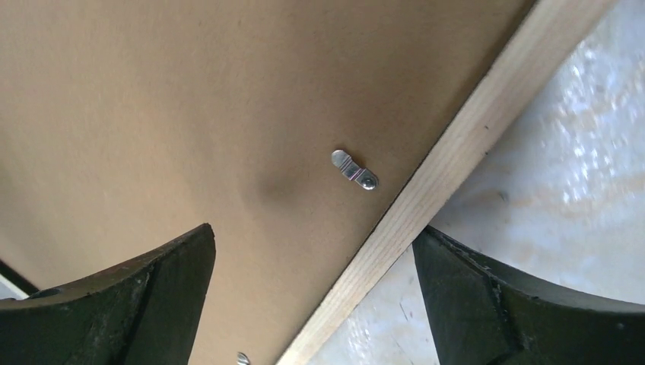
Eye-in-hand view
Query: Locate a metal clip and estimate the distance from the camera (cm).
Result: (354,168), 14.3cm
